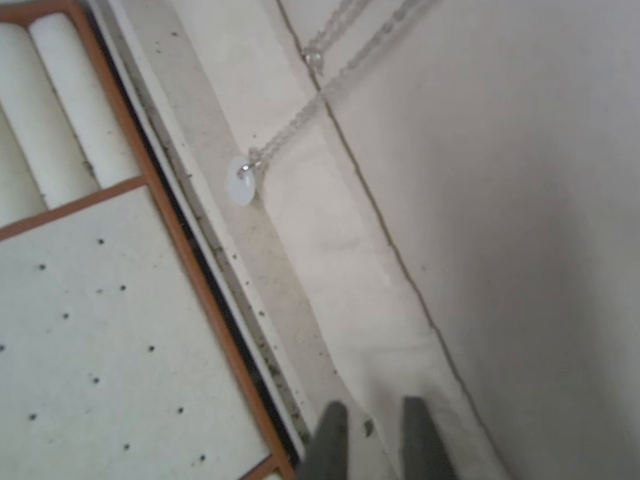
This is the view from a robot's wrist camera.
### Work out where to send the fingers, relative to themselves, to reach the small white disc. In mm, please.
46 mm to the left, 31 mm up and 54 mm forward

